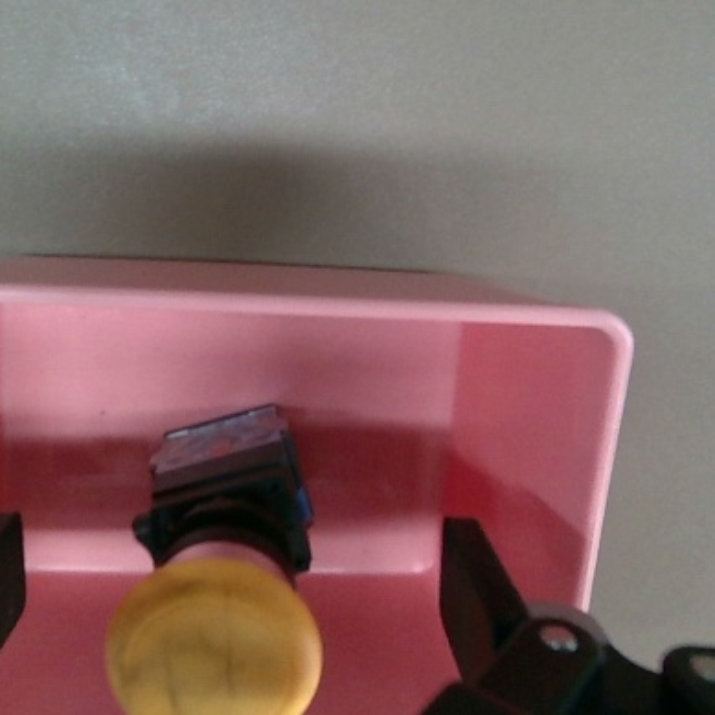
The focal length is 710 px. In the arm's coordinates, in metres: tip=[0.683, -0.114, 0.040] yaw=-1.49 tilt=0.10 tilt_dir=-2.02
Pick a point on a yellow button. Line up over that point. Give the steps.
Yellow button: pixel (212, 649)
Going straight down, the gripper lands at: (239, 535)
Gap right in the picture ≈ -0.005 m
Gap up in the picture ≈ 0.004 m
Picture right, in the arm's axes = (cos(yaw), sin(yaw)) = (cos(-1.49), sin(-1.49)) = (0.081, -0.997)
Picture up, in the arm's axes = (-sin(yaw), cos(yaw)) = (0.997, 0.081)
Move = gap right × picture right + gap up × picture up = -0.005 × (0.081, -0.997) + 0.004 × (0.997, 0.081) = (0.004, 0.005) m
Goal = tip + move = (0.683, -0.114) + (0.004, 0.005) = (0.687, -0.109) m
Length of the move = √(0.004² + 0.005²) = 0.006 m
Lined up to begin with (within 0.02 m)? 0.006 < 0.02, so yes
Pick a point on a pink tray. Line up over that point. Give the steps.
Pink tray: pixel (530, 405)
Going straight down, the gripper lands at: (239, 535)
Gap right in the picture ≈ 0.069 m
Gap up in the picture ≈ 0.029 m
Picture right, in the arm's axes = (cos(yaw), sin(yaw)) = (cos(-1.49), sin(-1.49)) = (0.081, -0.997)
Picture up, in the arm's axes = (-sin(yaw), cos(yaw)) = (0.997, 0.081)
Move = gap right × picture right + gap up × picture up = 0.069 × (0.081, -0.997) + 0.029 × (0.997, 0.081) = (0.035, -0.066) m
Goal = tip + move = (0.683, -0.114) + (0.035, -0.066) = (0.718, -0.180) m
Length of the move = √(0.035² + (-0.066)²) = 0.075 m
Lined up to begin with (within 0.02 m)? 0.075 ≥ 0.02, so no
